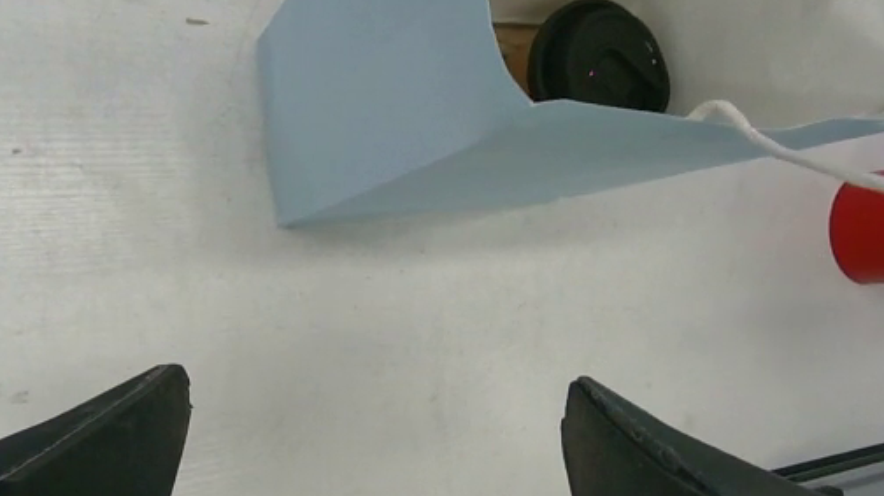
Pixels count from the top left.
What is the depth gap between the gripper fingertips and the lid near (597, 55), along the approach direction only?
10.0 in
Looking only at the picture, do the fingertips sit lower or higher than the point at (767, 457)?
Higher
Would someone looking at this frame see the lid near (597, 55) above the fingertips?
Yes
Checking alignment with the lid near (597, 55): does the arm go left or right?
Right
